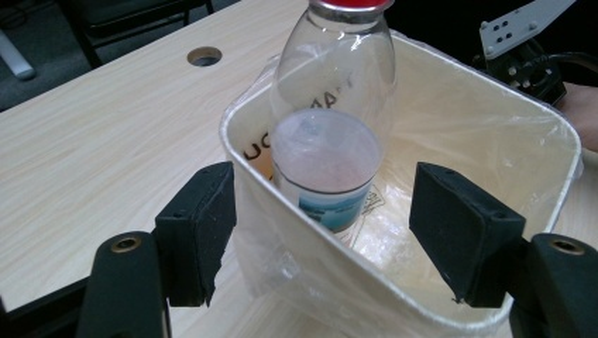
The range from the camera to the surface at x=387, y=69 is 128 mm.
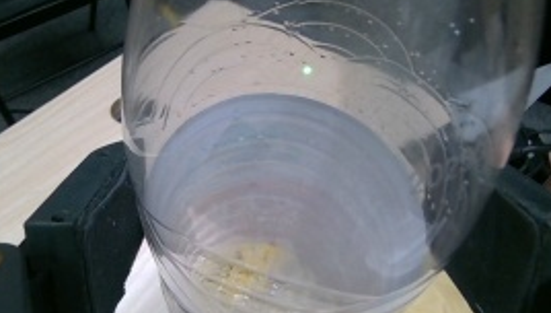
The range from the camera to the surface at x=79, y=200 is 73 mm.
